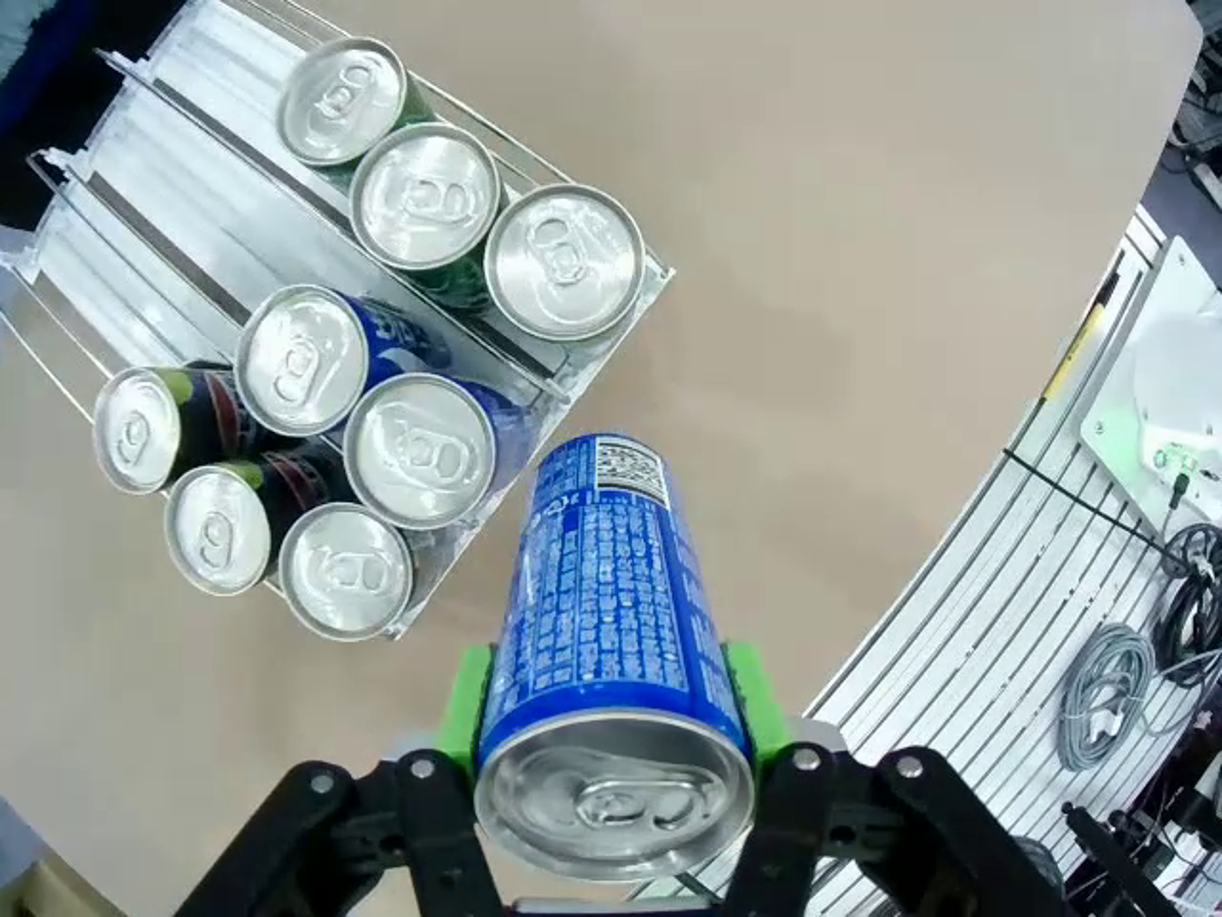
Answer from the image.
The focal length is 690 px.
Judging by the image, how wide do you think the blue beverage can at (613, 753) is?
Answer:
My estimate is 4.3 cm.
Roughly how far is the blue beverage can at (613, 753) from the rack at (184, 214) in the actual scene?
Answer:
Looks like 40.0 cm.
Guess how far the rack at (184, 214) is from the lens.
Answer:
The camera is 33.8 cm from the rack at (184, 214).
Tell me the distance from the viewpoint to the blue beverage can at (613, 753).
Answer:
Roughly 10.2 cm.
